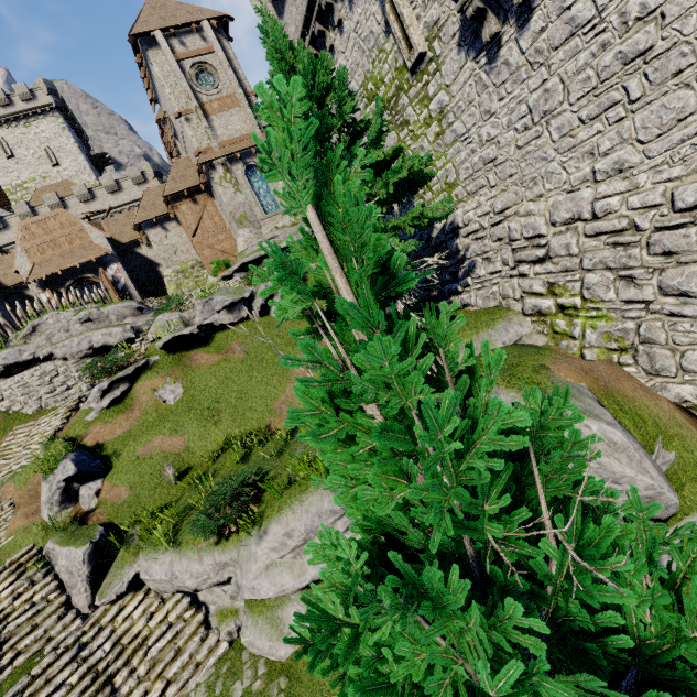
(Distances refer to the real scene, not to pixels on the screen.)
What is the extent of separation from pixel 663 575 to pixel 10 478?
2064cm

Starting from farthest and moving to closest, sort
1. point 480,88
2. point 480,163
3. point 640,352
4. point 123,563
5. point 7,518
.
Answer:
point 7,518 → point 123,563 → point 480,163 → point 480,88 → point 640,352

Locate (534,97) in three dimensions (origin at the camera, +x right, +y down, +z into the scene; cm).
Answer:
(400, -539, 753)

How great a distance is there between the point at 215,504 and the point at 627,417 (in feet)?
28.9

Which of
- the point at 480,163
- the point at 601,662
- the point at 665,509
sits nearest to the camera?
the point at 601,662

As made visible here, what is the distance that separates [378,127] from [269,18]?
4345 millimetres

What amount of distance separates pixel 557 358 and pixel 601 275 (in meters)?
2.23

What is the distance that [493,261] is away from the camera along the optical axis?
9.98 meters

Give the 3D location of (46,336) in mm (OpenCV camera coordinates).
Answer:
(-17558, -704, 20547)

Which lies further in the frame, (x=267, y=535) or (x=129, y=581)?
(x=129, y=581)

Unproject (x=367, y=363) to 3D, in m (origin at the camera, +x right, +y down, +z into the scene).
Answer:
(0.06, 0.05, 1.15)

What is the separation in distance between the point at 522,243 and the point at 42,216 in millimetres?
34121

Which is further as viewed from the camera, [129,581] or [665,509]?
[129,581]

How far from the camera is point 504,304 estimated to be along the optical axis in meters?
10.1

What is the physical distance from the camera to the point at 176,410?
49.2 ft

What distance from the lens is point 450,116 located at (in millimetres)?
9551

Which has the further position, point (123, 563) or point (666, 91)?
point (123, 563)

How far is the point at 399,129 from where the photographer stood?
11479 millimetres

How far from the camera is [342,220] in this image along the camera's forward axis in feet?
4.16

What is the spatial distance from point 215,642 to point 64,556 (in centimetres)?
550

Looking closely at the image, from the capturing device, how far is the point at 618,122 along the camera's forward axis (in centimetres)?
651

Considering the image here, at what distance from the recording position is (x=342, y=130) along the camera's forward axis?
357 inches

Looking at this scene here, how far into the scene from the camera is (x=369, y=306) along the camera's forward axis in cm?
133
